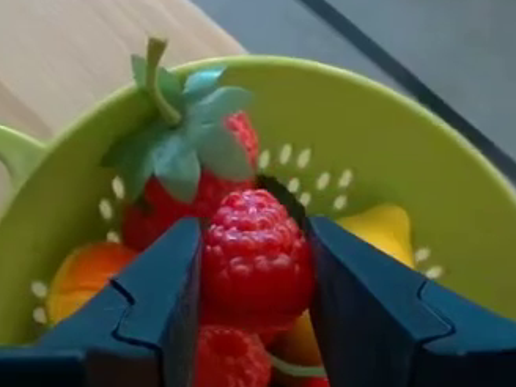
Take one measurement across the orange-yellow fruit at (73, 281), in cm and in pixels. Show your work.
Real size ≈ 2.3 cm
Endpoints: (46, 308), (116, 242)
Apparent size = √((116 - 46)² + (308 - 242)²) = 96 px
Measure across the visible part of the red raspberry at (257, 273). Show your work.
Real size ≈ 2.8 cm
Endpoints: (257, 191), (257, 331)
Apparent size = 331 - 191 = 140 px
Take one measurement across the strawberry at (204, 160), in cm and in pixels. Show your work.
Real size ≈ 3.3 cm
Endpoints: (121, 137), (253, 175)
Apparent size = √((253 - 121)² + (175 - 137)²) = 137 px
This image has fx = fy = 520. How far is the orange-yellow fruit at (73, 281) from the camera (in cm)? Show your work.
Distance from the camera = focal length × real size / apparent size = 520 × 2.3 / 96 = 12.5 cm
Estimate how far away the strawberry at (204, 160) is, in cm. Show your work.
Distance from the camera = focal length × real size / apparent size = 520 × 3.3 / 137 = 12.5 cm
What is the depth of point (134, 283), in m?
0.075
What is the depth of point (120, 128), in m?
0.124
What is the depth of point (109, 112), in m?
0.121
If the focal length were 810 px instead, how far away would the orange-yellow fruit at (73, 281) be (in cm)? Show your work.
Distance from the camera = focal length × real size / apparent size = 810 × 2.3 / 96 = 19.4 cm
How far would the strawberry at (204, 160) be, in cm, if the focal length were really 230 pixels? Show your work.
Distance from the camera = focal length × real size / apparent size = 230 × 3.3 / 137 = 5.5 cm
